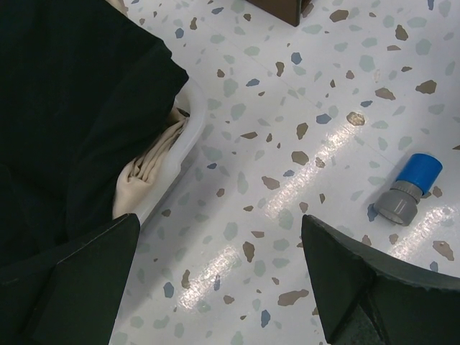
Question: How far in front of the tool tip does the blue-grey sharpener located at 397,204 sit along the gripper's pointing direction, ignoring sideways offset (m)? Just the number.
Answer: 0.061

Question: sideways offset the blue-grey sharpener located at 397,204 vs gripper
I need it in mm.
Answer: 151 to the right

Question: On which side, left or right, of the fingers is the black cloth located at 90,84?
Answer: left

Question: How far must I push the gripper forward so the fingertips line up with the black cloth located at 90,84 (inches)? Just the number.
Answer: 4.2

